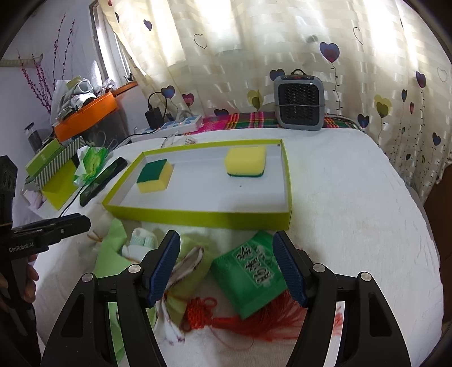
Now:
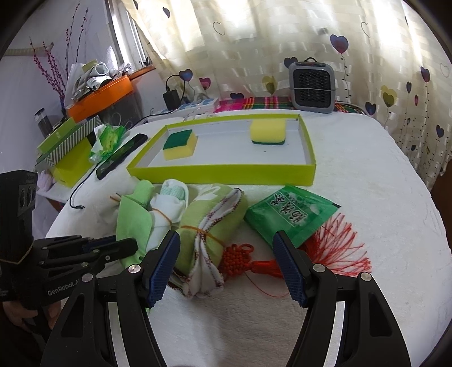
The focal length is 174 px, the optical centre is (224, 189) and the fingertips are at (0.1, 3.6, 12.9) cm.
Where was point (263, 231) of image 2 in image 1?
[226, 289]
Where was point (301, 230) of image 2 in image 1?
[264, 291]
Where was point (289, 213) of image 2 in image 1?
[254, 271]
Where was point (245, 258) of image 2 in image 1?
[207, 314]
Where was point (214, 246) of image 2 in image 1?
[176, 304]
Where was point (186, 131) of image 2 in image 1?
[161, 161]
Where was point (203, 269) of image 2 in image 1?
[165, 325]
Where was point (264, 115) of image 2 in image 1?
[243, 142]
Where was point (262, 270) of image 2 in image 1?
[223, 326]
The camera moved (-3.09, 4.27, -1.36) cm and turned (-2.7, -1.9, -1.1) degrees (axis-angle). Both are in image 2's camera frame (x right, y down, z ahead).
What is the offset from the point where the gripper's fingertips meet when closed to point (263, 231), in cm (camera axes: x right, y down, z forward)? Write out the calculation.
In image 1: (226, 289)
Lens distortion: too large to triangulate
Depth by eye: about 15.2 cm
Right of the camera: about 3.5 cm
Down from the camera: about 3.9 cm
Offset = (right, down, depth) - fingertips = (3.5, 3.9, 15.2) - (0.1, 3.6, 12.9) = (3.4, 0.3, 2.3) cm
Is that point where the fingertips would close? no
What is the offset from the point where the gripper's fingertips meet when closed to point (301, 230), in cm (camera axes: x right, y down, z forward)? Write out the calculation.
In image 1: (264, 291)
Lens distortion: too large to triangulate
Depth by eye: about 13.6 cm
Right of the camera: about 6.6 cm
Down from the camera: about 3.5 cm
Offset = (right, down, depth) - fingertips = (6.6, 3.5, 13.6) - (0.1, 3.6, 12.9) = (6.5, -0.1, 0.7) cm
Is that point where the fingertips would close? no
